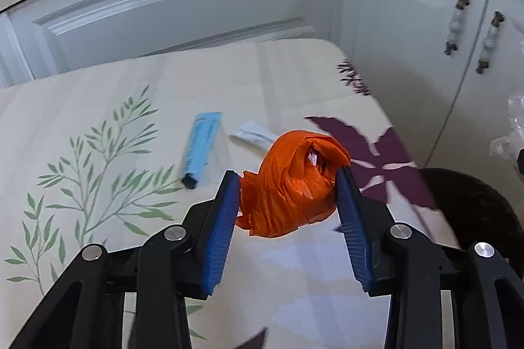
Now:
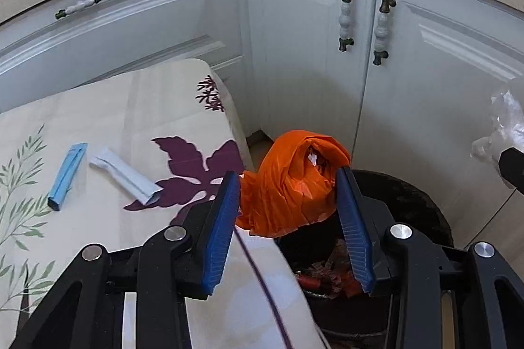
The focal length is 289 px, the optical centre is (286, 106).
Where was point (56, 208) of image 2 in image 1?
[191, 185]
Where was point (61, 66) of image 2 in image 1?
[146, 28]
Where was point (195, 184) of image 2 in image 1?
[367, 168]
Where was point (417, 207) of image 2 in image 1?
[495, 212]
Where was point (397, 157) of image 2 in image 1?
[477, 162]
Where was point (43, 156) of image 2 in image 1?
[155, 122]
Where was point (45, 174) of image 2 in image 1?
[163, 144]
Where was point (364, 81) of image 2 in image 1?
[459, 86]
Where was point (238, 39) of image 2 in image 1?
[328, 26]
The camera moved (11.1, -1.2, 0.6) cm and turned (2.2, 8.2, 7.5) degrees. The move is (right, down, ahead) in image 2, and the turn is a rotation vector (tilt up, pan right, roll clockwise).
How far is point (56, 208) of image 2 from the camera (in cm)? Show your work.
Match in image 1: (191, 185)
Lens distortion: too large to triangulate
Depth ≈ 18.2 cm
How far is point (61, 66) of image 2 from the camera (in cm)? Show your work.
Match in image 1: (146, 28)
Lens distortion: too large to triangulate
Depth ≈ 49.1 cm
